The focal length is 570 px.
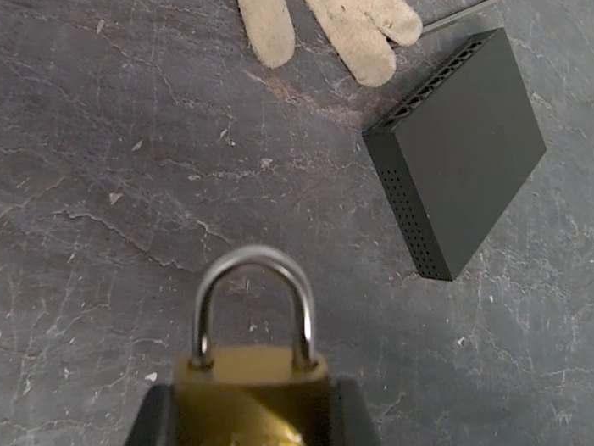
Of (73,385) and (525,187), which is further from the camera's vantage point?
(525,187)

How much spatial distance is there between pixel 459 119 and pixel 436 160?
1.54 inches

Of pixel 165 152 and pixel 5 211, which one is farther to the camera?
pixel 165 152

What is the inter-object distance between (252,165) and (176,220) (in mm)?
52

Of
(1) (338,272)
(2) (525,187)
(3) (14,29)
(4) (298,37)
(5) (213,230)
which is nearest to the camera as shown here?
(3) (14,29)

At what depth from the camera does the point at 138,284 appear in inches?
10.22

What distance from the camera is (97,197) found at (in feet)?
0.80

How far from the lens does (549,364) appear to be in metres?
0.51

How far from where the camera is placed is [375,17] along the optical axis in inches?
14.05

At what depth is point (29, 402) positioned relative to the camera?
231mm

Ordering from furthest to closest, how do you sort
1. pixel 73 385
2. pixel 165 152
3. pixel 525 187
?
pixel 525 187
pixel 165 152
pixel 73 385

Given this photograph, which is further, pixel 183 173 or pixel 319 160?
pixel 319 160

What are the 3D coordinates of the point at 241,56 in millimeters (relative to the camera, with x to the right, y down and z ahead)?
(-30, -84, 293)

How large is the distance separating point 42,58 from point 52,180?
0.05 m

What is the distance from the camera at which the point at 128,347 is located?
10.16 inches

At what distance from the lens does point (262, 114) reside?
0.998ft

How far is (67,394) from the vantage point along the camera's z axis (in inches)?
9.46

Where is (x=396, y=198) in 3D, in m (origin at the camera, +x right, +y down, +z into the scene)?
(0.062, -0.017, 0.369)

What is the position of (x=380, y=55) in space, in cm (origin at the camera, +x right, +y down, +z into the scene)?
(5.2, -9.9, 35.0)

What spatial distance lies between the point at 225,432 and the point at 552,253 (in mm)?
487

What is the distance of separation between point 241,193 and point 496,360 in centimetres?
25.7

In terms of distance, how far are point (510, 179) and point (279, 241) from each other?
0.657ft

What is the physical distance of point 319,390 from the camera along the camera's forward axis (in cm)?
9.4
